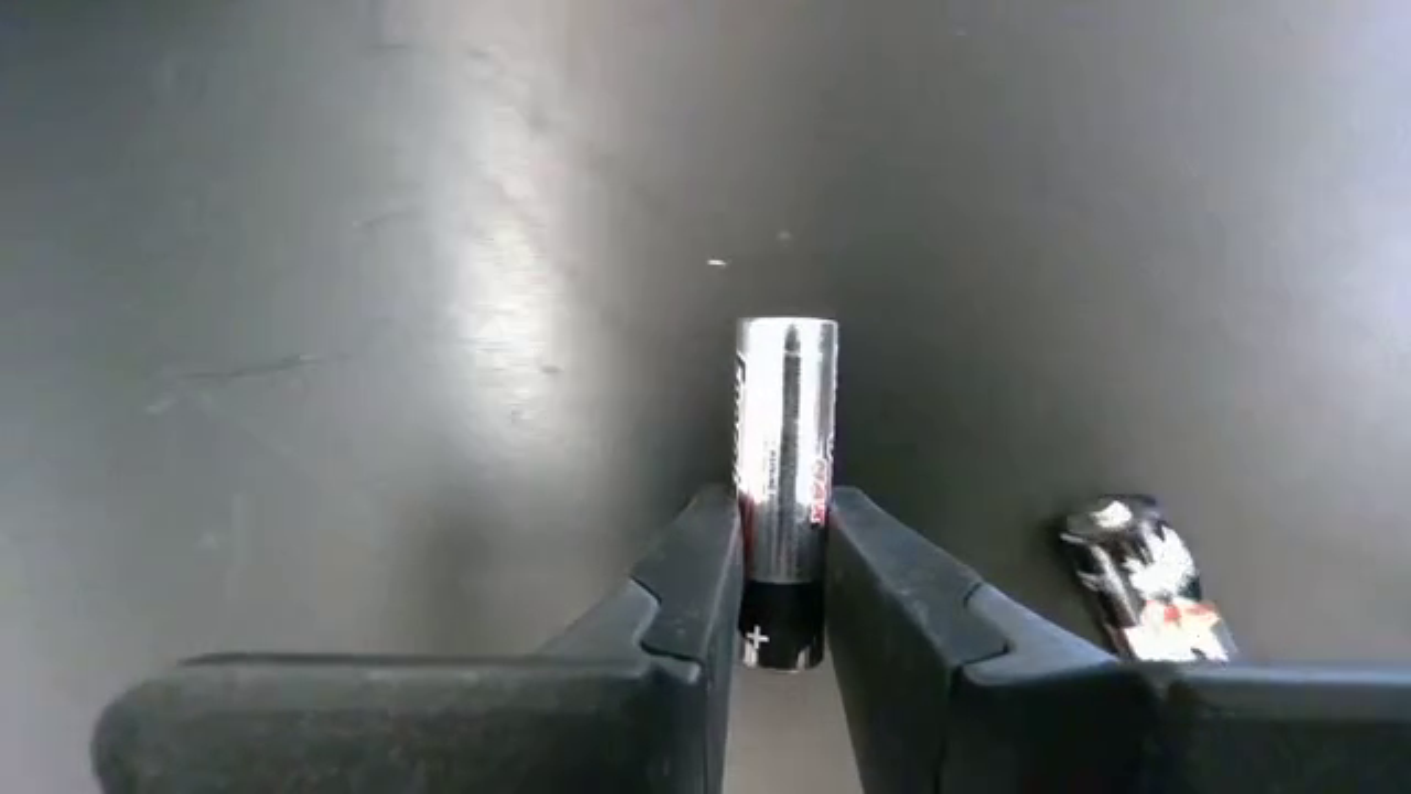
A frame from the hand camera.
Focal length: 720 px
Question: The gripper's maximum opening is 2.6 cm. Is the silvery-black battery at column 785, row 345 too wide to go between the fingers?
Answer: No.

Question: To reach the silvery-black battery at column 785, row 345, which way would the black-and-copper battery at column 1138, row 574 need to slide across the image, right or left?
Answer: Left.

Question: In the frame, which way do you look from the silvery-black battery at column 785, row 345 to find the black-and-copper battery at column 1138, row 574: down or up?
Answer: Down.

